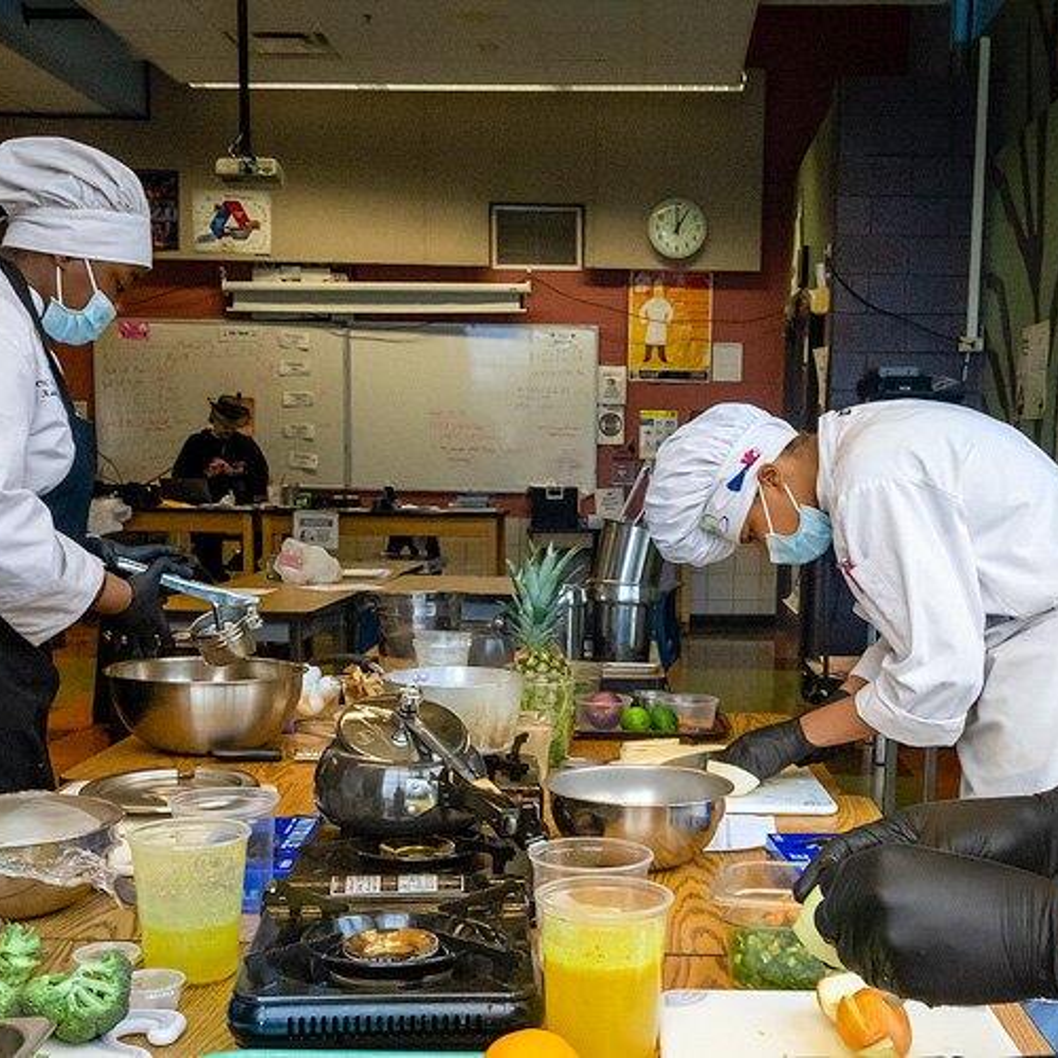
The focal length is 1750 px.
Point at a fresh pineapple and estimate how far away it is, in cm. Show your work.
Position in the image: (546, 646)
Opposite edges: (540, 546), (553, 764)
Apparent size = √((553 − 540)² + (764 − 546)²) = 218 px
Real size ≈ 28.2 cm
Distance = focal length × real size ÷ apparent size = 1750 × 28.2 ÷ 218 = 226.4 cm
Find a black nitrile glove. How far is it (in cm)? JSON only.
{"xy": [993, 832], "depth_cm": 128.2}
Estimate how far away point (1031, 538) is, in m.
2.049
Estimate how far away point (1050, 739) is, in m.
2.070
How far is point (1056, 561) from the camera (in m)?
2.054
